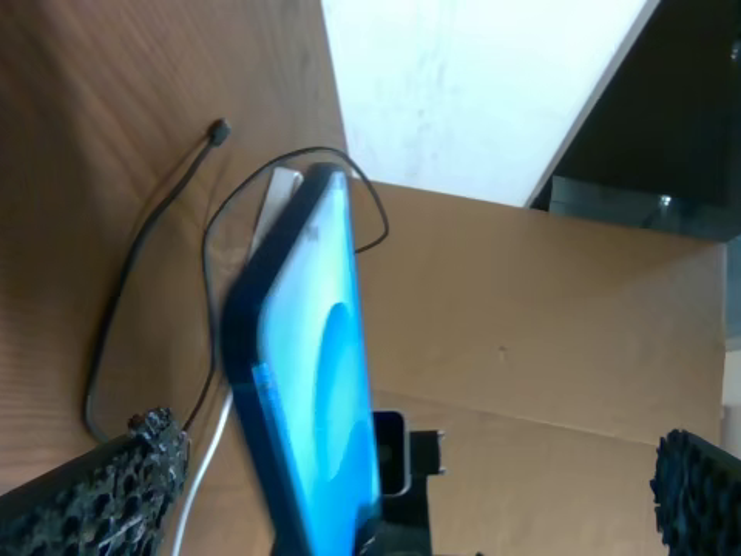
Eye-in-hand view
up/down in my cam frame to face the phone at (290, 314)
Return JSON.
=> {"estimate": "up"}
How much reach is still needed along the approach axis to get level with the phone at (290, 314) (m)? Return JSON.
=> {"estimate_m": 0.006}
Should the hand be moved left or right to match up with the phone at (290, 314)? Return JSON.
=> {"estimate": "left"}
